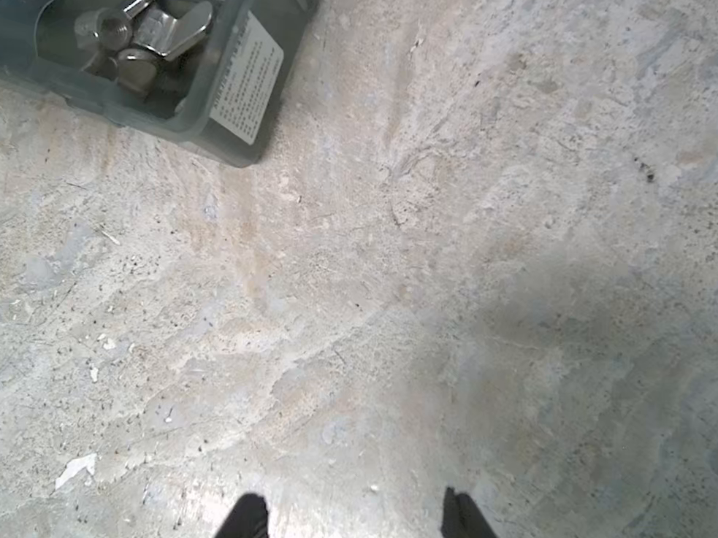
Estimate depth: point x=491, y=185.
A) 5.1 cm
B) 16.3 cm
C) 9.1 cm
B)
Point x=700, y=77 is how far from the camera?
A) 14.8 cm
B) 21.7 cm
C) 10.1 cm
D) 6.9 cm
A)
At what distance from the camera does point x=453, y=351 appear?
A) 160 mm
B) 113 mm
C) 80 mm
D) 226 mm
A)
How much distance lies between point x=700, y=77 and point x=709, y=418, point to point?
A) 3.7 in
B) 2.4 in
A)
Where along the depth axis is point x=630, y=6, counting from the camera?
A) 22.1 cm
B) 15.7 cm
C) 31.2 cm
B)
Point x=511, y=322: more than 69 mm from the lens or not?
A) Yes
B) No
A)
